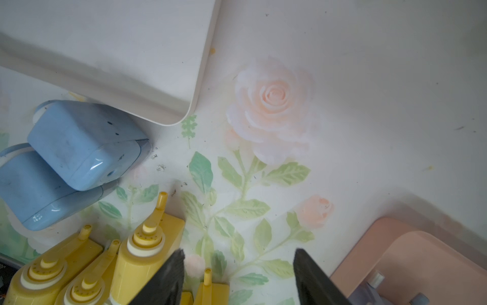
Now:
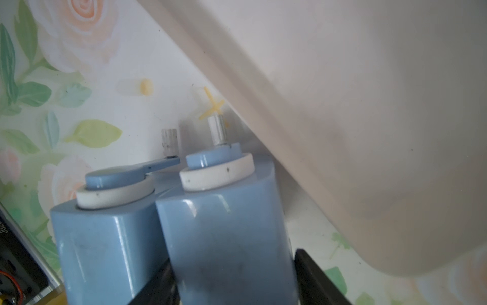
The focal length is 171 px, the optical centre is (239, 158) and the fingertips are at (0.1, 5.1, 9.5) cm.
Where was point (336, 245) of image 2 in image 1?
[187, 139]
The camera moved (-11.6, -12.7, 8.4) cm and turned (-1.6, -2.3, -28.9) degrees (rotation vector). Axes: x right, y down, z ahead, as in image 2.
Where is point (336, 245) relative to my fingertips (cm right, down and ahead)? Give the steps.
In image 1: (187, 139)
Lens distortion: small
Without the rotation = (187, 139) rotated by (1.6, 2.3, 28.9) degrees = (211, 114)
Shift in y = 114 − 245 = -131 px
Pixels from centre = 114 − 158 = -44 px
Depth = (focal length × move down − pixels from centre × move ahead) ÷ shift = (171 × (-12.7) − (-44) × 8.4) ÷ (-131) = (-2171.7 − (-369.6)) ÷ (-131) = -1802.1 ÷ (-131) = 13.8 cm
Right of the camera ≈ 7.9 cm
Down from the camera ≈ 6.5 cm
From the fingertips = (right, down, depth) − fingertips = (7.9, 6.5, 13.8) − (0.1, 5.1, 9.5) = (7.8, 1.4, 4.3) cm
Between the fingers? no
